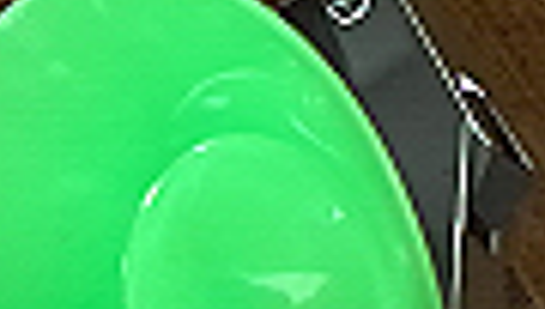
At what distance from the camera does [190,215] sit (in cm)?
19.0

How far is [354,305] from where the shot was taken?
0.533ft

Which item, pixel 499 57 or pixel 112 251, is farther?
pixel 499 57

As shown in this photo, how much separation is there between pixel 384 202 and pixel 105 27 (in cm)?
9.8

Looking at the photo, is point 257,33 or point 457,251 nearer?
point 257,33

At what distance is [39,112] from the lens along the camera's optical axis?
18.2 centimetres

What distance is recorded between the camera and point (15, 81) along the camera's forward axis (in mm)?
177

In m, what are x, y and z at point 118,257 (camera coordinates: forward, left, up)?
(0.200, 0.053, -0.036)

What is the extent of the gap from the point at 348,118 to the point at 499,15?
29.56 inches

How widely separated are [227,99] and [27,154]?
0.066m

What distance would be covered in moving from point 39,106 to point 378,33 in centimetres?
46.7

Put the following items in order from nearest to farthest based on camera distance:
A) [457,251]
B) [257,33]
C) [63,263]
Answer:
[257,33] < [63,263] < [457,251]

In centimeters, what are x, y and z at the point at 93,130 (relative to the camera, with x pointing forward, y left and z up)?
(18.7, 5.8, 0.8)

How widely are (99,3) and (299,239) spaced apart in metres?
0.092

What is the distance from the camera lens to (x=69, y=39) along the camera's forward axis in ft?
0.565

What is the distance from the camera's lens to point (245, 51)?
0.161 m

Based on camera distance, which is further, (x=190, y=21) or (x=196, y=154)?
(x=196, y=154)

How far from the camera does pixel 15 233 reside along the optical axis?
18.9 cm

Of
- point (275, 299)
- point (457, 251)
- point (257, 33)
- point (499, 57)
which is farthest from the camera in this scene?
point (499, 57)

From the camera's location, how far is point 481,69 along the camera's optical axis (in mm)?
803

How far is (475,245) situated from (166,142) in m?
0.449

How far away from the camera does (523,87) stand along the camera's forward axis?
0.771 metres

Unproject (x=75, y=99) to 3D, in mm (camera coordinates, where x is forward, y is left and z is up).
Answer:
(182, 62, 18)
